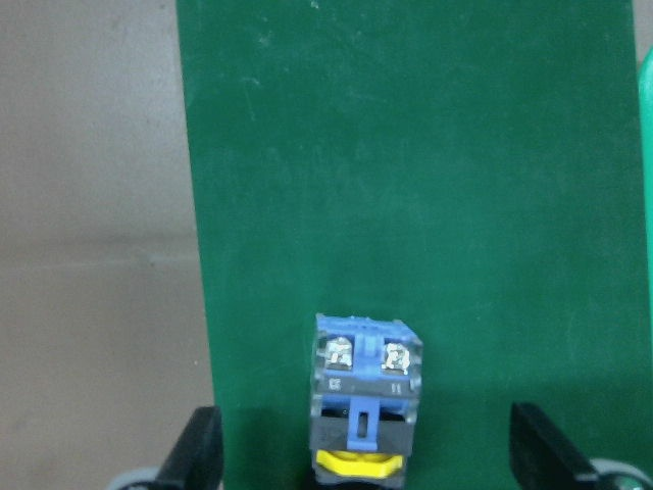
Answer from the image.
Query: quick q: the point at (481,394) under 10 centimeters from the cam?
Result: no
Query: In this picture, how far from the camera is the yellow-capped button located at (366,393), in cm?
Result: 13.8 centimeters
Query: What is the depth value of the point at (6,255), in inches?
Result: 9.1 inches
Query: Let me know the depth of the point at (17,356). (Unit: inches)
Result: 9.2 inches
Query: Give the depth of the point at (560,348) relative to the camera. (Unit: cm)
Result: 15.7 centimeters
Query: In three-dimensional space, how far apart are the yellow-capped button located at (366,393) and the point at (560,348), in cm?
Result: 7.0 centimeters
